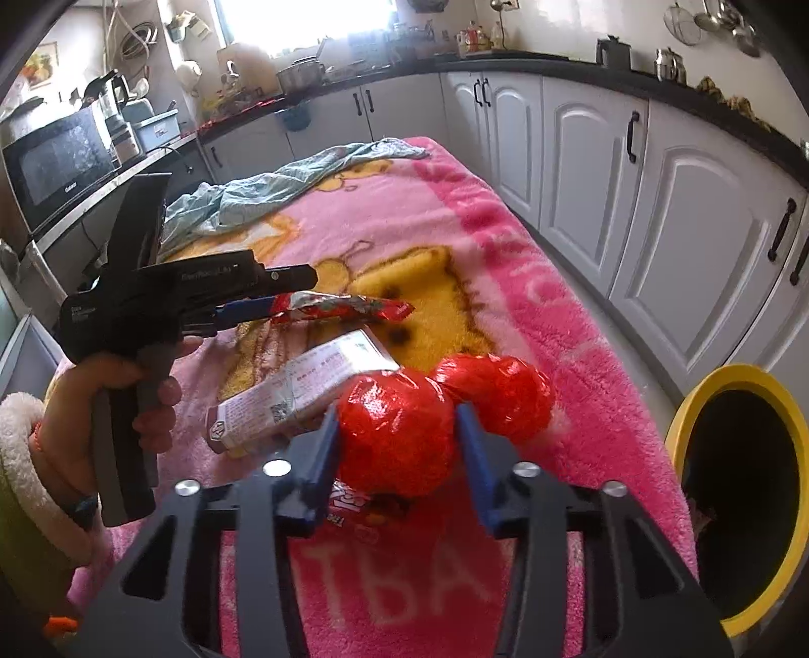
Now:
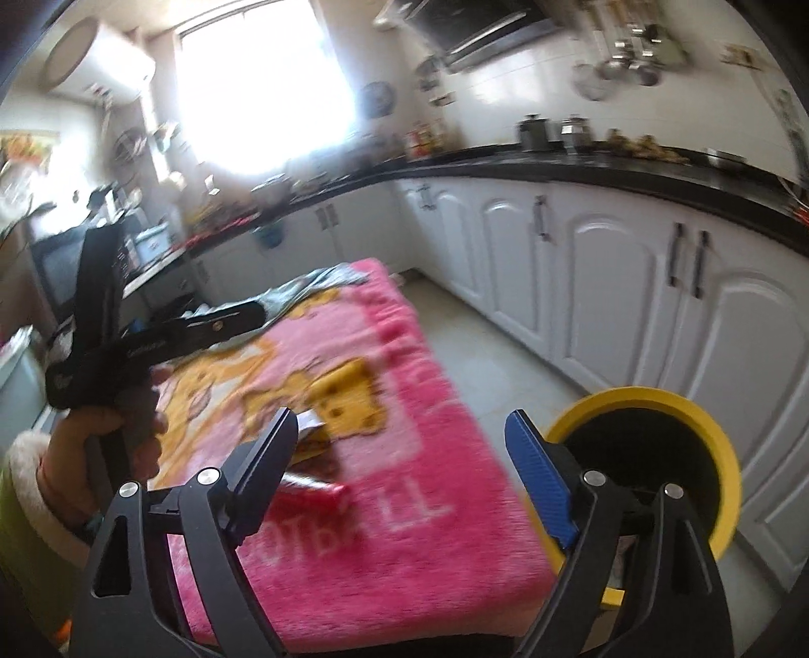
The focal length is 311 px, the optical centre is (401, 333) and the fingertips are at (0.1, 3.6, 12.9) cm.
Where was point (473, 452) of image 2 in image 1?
[643, 441]
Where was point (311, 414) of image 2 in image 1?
[364, 339]
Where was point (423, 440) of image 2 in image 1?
[567, 408]
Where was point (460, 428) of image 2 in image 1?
[620, 395]
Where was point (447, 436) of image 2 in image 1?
[603, 406]
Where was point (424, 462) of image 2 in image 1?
[575, 452]
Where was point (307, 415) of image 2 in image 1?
[357, 341]
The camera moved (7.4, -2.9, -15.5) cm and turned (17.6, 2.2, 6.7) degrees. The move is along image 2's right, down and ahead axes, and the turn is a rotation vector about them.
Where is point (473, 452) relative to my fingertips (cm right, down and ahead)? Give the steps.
Match in image 1: (643, 441)
Lens distortion: too large to triangulate
Estimated depth ~ 26.8 cm
Right of the camera ~ 6.6 cm
Down from the camera ~ 11.0 cm
From the fingertips = (right, down, depth) - fingertips = (6.6, 11.0, 26.8) - (0.1, 3.6, 12.9) = (6.5, 7.4, 13.9) cm
Is that point where the fingertips would close? no
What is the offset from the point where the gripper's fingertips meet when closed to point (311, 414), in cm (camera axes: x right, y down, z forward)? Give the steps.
Match in image 1: (364, 339)
Lens distortion: too large to triangulate
Estimated depth ~ 31.9 cm
Right of the camera ~ -9.8 cm
Down from the camera ~ 8.8 cm
From the fingertips = (right, down, depth) - fingertips = (-9.8, 8.8, 31.9) - (0.1, 3.6, 12.9) = (-9.9, 5.2, 19.0) cm
Is that point where the fingertips would close? no
